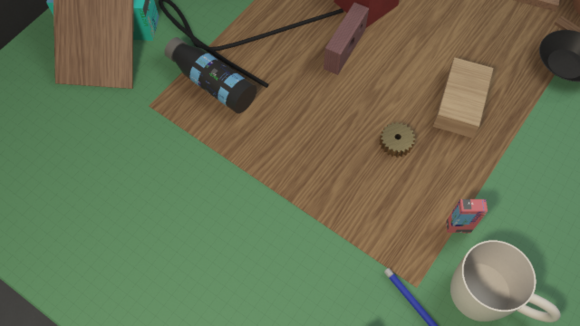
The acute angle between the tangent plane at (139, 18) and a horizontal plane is 90°.
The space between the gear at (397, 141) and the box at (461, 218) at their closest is 9.5 cm.
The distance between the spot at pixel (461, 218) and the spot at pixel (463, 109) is 15.3 cm.
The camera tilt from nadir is 27°.
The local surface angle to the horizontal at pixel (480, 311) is 89°.
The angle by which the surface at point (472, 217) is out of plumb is 0°.
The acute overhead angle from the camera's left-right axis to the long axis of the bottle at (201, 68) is 40°.
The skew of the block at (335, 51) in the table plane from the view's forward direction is 29°.
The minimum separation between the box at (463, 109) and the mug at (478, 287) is 15.8 cm.
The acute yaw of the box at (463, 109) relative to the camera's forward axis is 20°.
